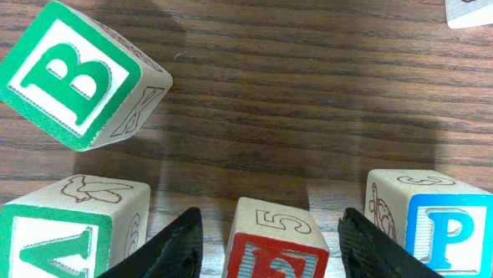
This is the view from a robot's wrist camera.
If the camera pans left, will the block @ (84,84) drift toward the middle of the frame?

yes

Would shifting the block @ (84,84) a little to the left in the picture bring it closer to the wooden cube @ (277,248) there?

no

